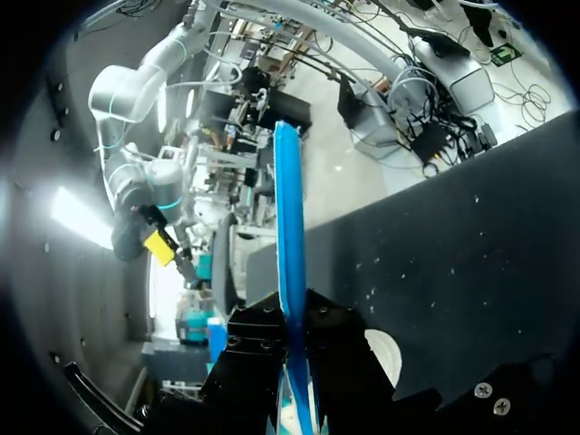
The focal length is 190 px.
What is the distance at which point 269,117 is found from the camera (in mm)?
1807

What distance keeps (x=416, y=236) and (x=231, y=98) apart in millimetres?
2079

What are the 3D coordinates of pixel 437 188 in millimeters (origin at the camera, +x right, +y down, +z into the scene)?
(135, -33, 144)

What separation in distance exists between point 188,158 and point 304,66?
8.001ft

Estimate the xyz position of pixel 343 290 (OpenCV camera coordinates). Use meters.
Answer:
(0.064, 0.089, 0.237)

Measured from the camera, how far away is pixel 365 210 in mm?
227

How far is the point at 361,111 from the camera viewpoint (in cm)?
81.1

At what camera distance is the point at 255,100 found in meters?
2.027

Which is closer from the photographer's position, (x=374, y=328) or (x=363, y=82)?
(x=374, y=328)

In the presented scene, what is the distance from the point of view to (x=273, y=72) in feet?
9.707

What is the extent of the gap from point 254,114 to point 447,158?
6.898ft

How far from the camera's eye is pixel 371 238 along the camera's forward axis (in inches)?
8.40

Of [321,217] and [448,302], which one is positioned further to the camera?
[321,217]

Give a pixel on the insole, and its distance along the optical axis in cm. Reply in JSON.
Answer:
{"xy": [287, 236], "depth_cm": 8.4}

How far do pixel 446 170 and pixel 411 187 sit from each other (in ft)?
0.144

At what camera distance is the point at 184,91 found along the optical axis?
11.415 feet

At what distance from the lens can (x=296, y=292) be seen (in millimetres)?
85
